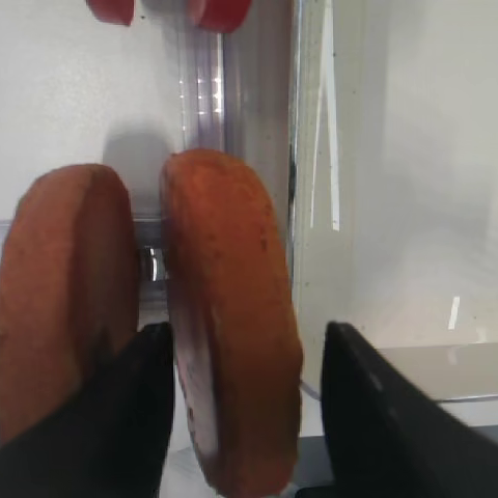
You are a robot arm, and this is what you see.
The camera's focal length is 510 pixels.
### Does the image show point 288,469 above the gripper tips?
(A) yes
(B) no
(B)

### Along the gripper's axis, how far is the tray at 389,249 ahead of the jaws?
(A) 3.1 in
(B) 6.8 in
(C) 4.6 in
(A)

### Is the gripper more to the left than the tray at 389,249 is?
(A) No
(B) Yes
(B)

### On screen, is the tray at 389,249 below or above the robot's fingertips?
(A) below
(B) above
(B)

